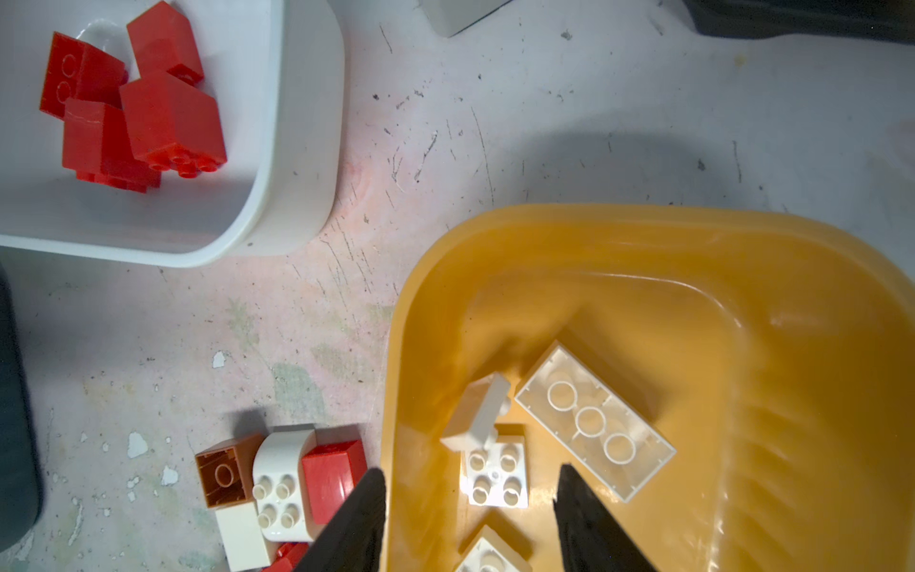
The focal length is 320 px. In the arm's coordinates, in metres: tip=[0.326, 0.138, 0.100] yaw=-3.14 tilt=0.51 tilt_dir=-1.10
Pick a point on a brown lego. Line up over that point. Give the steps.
Brown lego: at (224, 463)
Going straight down, the gripper lands at: (485, 427)
Gap right in the image ≈ -0.165 m
Gap up in the image ≈ -0.045 m
Image right, in the arm's axes = (cos(yaw), sin(yaw)) = (cos(-3.14), sin(-3.14)) = (-1.000, -0.002)
Image up, in the arm's axes = (-sin(yaw), cos(yaw)) = (0.002, -1.000)
Move = gap right × image right + gap up × image up = -0.165 × (-1.000, -0.002) + (-0.045) × (0.002, -1.000) = (0.165, 0.045) m
Target = tip + move = (0.326, 0.138) + (0.165, 0.045) = (0.491, 0.183) m
Distance to move = √(0.165² + 0.045²) = 0.171 m
Lined up before moving (within 0.02 m)? 0.171 ≥ 0.02, so no
